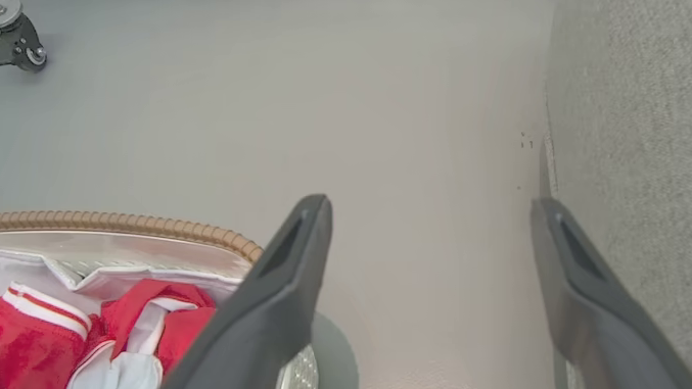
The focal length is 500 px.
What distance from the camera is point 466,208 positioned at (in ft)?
1.462

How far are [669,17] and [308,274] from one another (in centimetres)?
15.0

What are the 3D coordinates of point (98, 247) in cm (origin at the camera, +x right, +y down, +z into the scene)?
(-16.2, 3.5, 35.6)

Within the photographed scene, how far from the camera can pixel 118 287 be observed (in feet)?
1.238

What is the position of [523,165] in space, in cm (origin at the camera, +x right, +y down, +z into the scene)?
(16.6, -2.6, 45.4)

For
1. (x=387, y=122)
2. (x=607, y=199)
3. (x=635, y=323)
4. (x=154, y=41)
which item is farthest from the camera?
(x=154, y=41)

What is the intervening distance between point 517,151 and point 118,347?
1.169 ft

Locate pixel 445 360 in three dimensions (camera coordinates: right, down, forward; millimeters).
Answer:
(77, 128, 387)

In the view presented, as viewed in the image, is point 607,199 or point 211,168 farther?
point 211,168

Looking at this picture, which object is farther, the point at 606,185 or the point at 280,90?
the point at 280,90

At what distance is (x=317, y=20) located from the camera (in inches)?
24.12

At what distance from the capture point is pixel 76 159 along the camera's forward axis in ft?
1.888

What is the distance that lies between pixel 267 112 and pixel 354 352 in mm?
274

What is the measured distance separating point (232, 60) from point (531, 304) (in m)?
0.429

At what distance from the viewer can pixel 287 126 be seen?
0.538 m

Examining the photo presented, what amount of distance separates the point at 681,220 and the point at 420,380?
286 millimetres

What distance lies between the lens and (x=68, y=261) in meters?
0.373

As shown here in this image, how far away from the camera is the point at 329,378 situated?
0.400 meters

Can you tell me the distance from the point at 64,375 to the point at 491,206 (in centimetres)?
33.3

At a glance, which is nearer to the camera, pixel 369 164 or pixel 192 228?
pixel 192 228

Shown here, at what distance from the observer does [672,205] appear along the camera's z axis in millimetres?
140

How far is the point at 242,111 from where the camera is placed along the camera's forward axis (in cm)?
56.0

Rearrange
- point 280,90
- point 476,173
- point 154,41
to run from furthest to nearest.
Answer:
1. point 154,41
2. point 280,90
3. point 476,173
